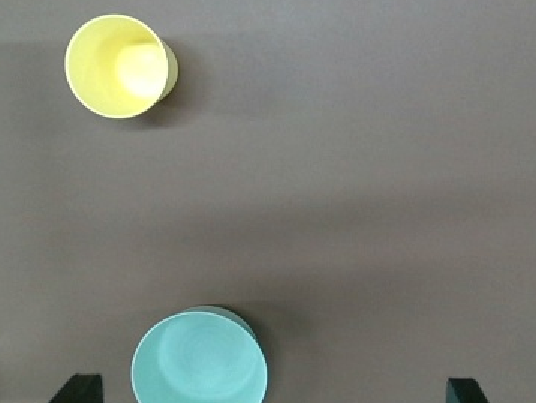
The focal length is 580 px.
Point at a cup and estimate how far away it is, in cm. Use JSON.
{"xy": [119, 66], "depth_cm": 50.5}
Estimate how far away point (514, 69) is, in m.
0.516
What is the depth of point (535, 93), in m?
0.520
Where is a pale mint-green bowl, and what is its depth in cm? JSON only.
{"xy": [198, 370], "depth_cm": 56.1}
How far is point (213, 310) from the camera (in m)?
0.536
